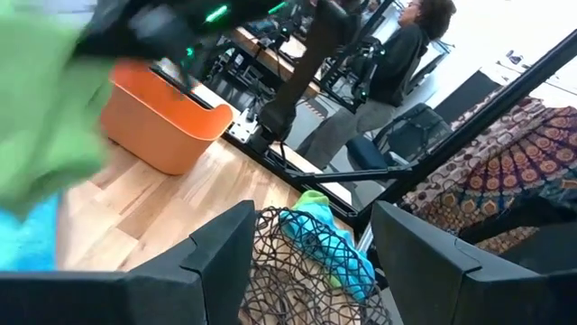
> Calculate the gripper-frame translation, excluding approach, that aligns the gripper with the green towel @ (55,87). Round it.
20 centimetres to the left; 4 centimetres up.
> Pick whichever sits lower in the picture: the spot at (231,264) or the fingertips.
The spot at (231,264).
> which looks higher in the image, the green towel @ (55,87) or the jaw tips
The green towel @ (55,87).
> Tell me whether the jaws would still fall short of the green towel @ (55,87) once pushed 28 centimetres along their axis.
Nope.
